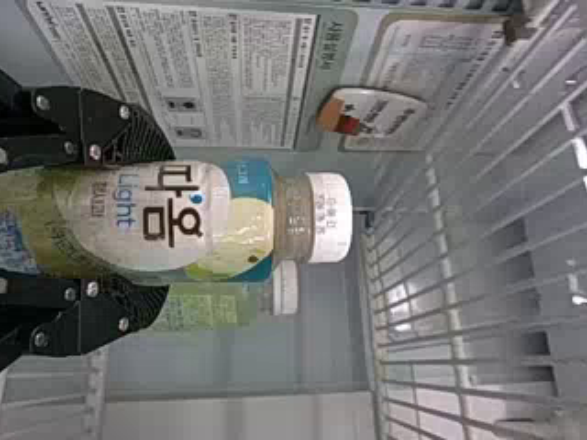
So is pixel (136, 286) further from the camera than 40 centimeters, would you say?
Answer:
No.
Say which is nearer to the lens: pixel (329, 308) or pixel (276, 195). Use a full sentence.
Answer:
Of pixel (329, 308) and pixel (276, 195), nearest the camera position is pixel (276, 195).
Now determine: pixel (129, 92) or pixel (244, 180), which is farther from the camera? Use a full sentence.
Answer:
Of pixel (129, 92) and pixel (244, 180), the more remote from the camera is pixel (129, 92).
Is pixel (336, 308) located more distant from the camera compared to pixel (298, 209)?
Answer:
Yes.
